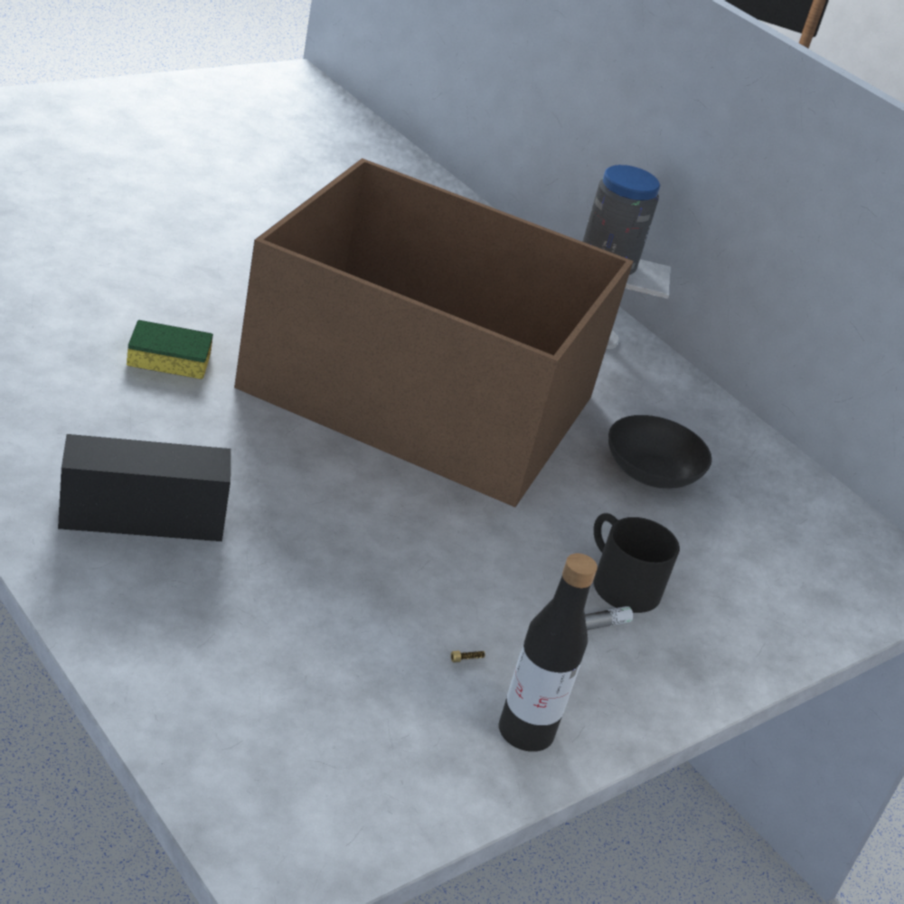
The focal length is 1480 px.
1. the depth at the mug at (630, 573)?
approx. 1.69 m
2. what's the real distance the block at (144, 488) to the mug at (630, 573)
approx. 0.55 m
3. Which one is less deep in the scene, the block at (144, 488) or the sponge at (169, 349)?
the block
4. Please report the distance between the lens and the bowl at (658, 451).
approx. 1.99 m
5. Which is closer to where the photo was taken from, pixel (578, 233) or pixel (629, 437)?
pixel (629, 437)
